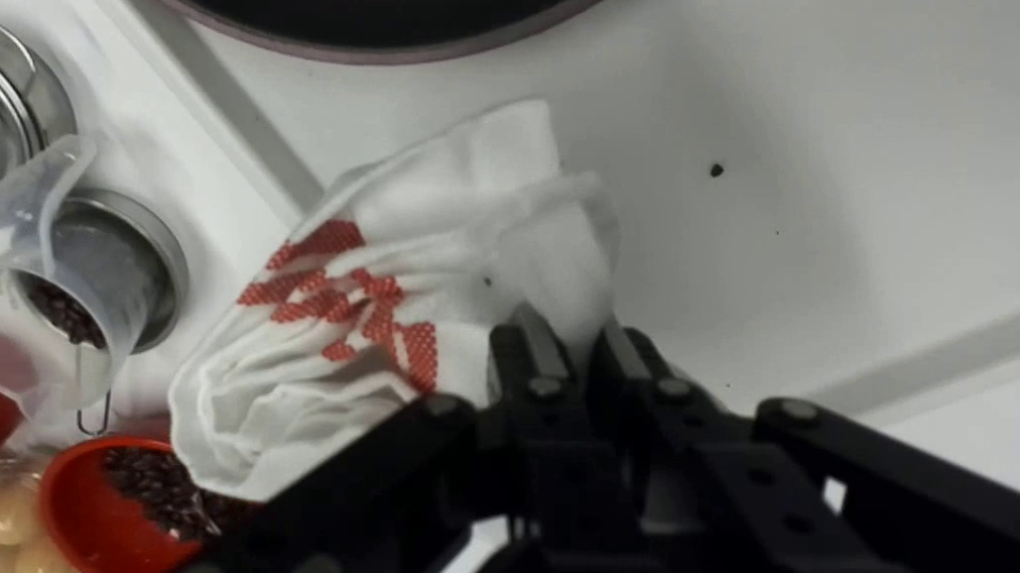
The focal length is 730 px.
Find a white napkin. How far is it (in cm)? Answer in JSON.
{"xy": [451, 233], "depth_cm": 16.0}
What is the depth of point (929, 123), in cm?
31.1
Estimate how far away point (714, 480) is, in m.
0.097
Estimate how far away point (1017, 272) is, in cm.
33.7
